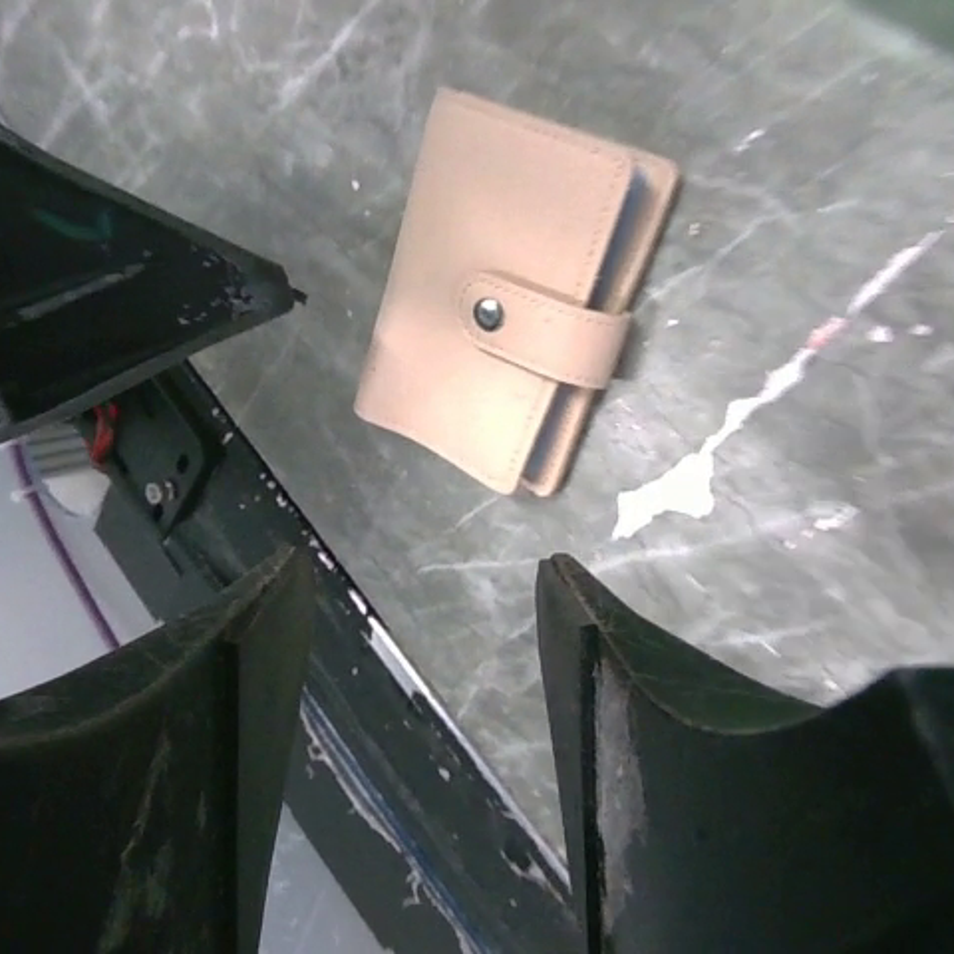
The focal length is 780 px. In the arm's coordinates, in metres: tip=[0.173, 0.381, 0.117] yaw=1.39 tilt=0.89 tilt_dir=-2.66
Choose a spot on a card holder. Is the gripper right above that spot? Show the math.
Card holder: at (533, 217)
Going straight down, the gripper lands at: (656, 469)
Error right in the picture ~ -0.030 m
Error up in the picture ~ 0.071 m
Picture right, in the arm's axes = (cos(yaw), sin(yaw)) = (cos(1.39), sin(1.39)) = (0.180, 0.984)
Picture up, in the arm's axes = (-sin(yaw), cos(yaw)) = (-0.984, 0.180)
Move = error right * picture right + error up * picture up = -0.030 * (0.180, 0.984) + 0.071 * (-0.984, 0.180) = (-0.075, -0.017) m
Goal = tip + move = (0.173, 0.381) + (-0.075, -0.017) = (0.098, 0.364) m
Distance to move = sqrt((-0.075)**2 + (-0.017)**2) = 0.077 m
Lined up (within 0.02 m)? 0.077 >= 0.02, so no
